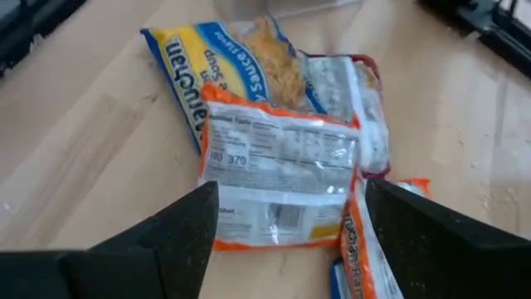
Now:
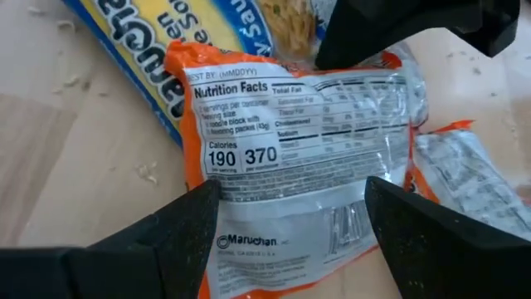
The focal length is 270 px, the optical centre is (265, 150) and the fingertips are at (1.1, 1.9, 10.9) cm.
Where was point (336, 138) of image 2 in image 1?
[287, 163]
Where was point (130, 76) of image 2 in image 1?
[178, 102]
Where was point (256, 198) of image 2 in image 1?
[227, 184]
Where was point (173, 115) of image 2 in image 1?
[196, 129]
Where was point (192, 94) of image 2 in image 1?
[208, 118]
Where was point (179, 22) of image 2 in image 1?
[212, 77]
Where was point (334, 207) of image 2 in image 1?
[272, 203]
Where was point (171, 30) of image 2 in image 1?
[206, 80]
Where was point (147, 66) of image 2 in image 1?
[188, 99]
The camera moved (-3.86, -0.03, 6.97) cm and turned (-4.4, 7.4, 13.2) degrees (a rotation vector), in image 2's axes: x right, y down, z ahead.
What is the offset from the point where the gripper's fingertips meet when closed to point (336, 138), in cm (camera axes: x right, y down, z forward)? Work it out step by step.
Same point in image 1: (287, 163)
Lens distortion: small
Corrected for the turn = (287, 163) rotated by (4.4, -7.4, -13.2) degrees = (252, 141)
Parallax in x = 252 − 336 = -84 px
Pixels from centre = 252 − 265 = -13 px
Depth = (focal length × move right − pixels from centre × move ahead) / parallax = (270 × (-3.86) − (-13) × 6.97) / (-84) = (-1042.2 − (-90.61)) / (-84) = -951.59 / (-84) = 11.3 cm
Right of the camera = (x − centre x) × depth / focal length = (336 − 265) × 11.3 / 270 = 3.0 cm
Down from the camera = (y − centre y) × depth / focal length = (138 − 150) × 11.3 / 270 = -0.5 cm
From the fingertips = (right, down, depth) − fingertips = (3.0, -0.5, 11.3) − (1.1, 1.9, 10.9) = (1.9, -2.4, 0.4) cm
Between the fingers? no
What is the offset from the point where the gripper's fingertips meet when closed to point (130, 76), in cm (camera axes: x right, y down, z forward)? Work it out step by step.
Same point in image 1: (178, 102)
Lens distortion: small
Corrected for the turn = (178, 102) rotated by (4.4, -7.4, -13.2) degrees = (124, 104)
Parallax in y = 104 − 76 = 28 px
Pixels from centre = 104 − 150 = -46 px
Depth = (focal length × move down − pixels from centre × move ahead) / parallax = (270 × (-0.03) − (-46) × 6.97) / 28 = (-8.1 − (-320.62)) / 28 = 312.52 / 28 = 11.2 cm
Right of the camera = (x − centre x) × depth / focal length = (130 − 265) × 11.2 / 270 = -5.6 cm
Down from the camera = (y − centre y) × depth / focal length = (76 − 150) × 11.2 / 270 = -3.1 cm
From the fingertips = (right, down, depth) − fingertips = (-5.6, -3.1, 11.2) − (1.1, 1.9, 10.9) = (-6.7, -5.0, 0.3) cm
Between the fingers? no
